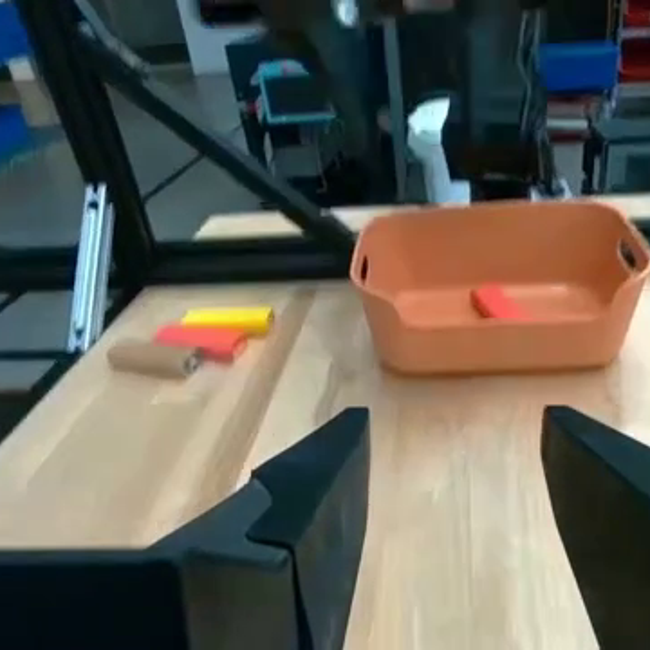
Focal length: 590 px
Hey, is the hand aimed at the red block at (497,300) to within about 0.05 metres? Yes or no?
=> No.
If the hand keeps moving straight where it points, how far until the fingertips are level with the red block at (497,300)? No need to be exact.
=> Approximately 36 centimetres.
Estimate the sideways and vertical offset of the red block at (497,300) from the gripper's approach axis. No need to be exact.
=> Right 6 centimetres, down 9 centimetres.
